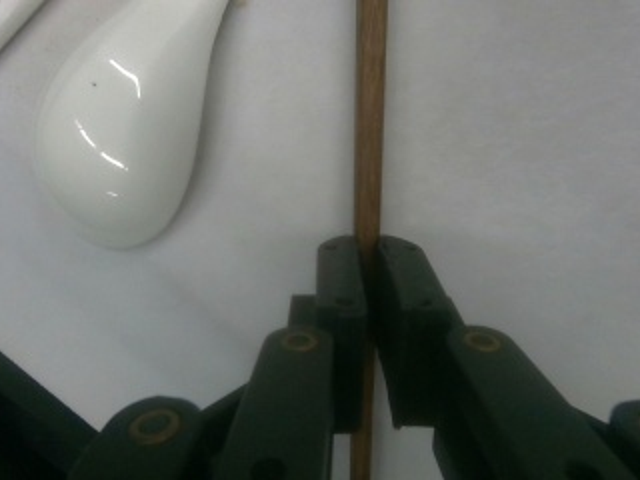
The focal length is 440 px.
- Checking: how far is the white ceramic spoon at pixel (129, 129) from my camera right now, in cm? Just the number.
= 11.5
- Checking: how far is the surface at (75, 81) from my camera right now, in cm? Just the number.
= 11.5
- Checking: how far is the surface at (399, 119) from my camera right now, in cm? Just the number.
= 10.7
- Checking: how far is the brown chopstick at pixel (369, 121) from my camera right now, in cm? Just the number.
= 10.6
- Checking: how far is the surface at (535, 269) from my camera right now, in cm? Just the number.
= 10.8
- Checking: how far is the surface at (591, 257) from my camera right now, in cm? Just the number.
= 10.6
